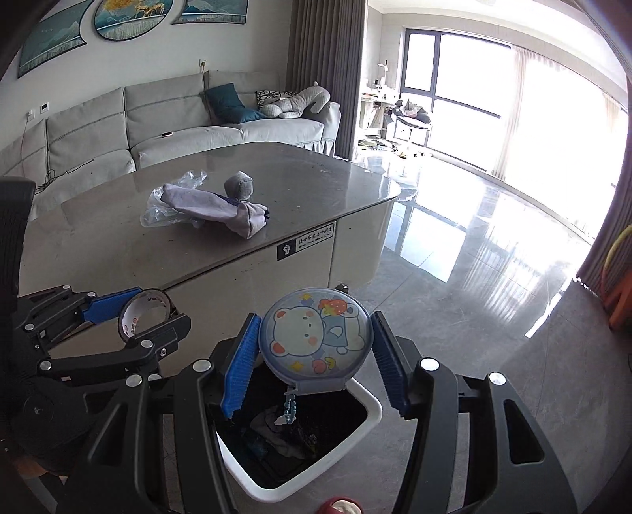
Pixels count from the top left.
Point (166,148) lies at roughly 110 centimetres from the camera.
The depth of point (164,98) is 133 centimetres.
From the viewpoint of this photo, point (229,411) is 6 centimetres away.
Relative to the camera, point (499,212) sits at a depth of 180 centimetres.
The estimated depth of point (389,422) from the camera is 47 centimetres.
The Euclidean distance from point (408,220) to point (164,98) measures 206 centimetres.
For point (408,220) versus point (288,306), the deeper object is point (408,220).
